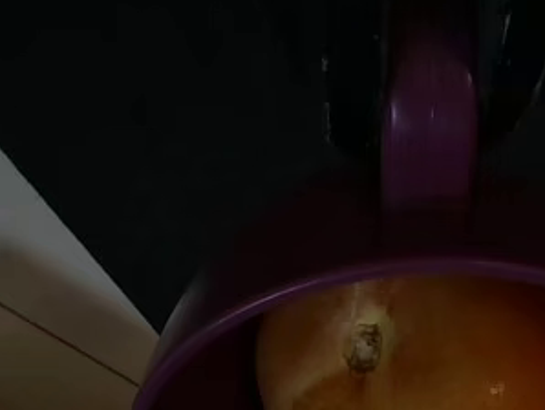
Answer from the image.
Compute the depth of point [476, 326] in camera coordinates. Use cm.
about 11.1 centimetres
Is the distance from the camera to the orange fruit at [423, 399] greater than the distance to point [443, 258]? Reply YES or NO.
YES
Tell me the distance from the viewpoint to point [459, 370]. Use cm.
about 10.8 centimetres
From the camera's viewpoint, is point [383, 268] closer in than point [399, 326]? Reply YES or NO.
YES
Determine the distance from point [399, 171] to the orange fruit at [423, 399]. Use cm.
about 4.5 centimetres
how far apart point [476, 326] and point [399, 326]
Use cm.
about 1.2 centimetres
Q: distance between point [383, 268] and point [459, 370] in cm?
about 4.1 centimetres
